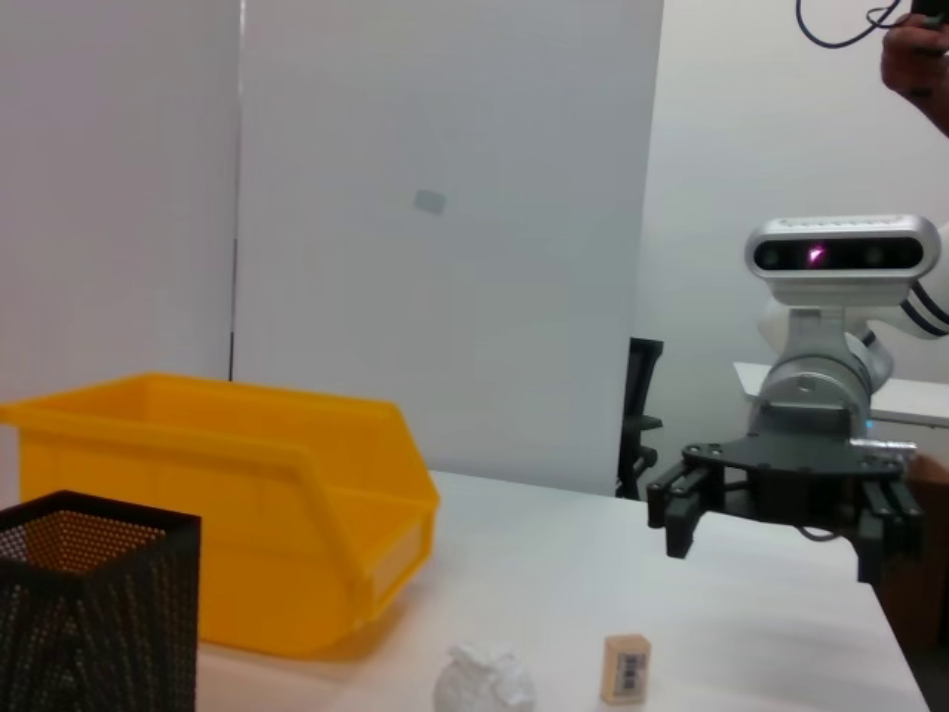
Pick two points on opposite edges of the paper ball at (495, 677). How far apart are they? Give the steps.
True size ~ 4.3 cm
Endpoints: (438, 677), (530, 677)
Size in pixels = 530 - 438 = 92 px
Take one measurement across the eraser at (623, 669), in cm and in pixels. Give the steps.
True size ~ 2.3 cm
Endpoints: (602, 668), (647, 672)
Size in pixels = sqrt((647 - 602)**2 + (672 - 668)**2) = 45 px
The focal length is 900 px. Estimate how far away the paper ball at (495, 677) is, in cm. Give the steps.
Distance = focal length * true size / size in pixels = 900 * 4.3 / 92 = 42.1 cm
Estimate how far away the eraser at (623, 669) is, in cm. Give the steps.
Distance = focal length * true size / size in pixels = 900 * 2.3 / 45 = 46.0 cm
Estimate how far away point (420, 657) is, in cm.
49.5
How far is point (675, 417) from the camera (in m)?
2.715
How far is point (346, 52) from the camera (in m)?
0.849
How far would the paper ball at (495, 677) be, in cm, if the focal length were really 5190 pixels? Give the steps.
Distance = focal length * true size / size in pixels = 5190 * 4.3 / 92 = 242.6 cm
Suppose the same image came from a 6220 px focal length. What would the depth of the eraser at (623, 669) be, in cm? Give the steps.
Distance = focal length * true size / size in pixels = 6220 * 2.3 / 45 = 317.9 cm
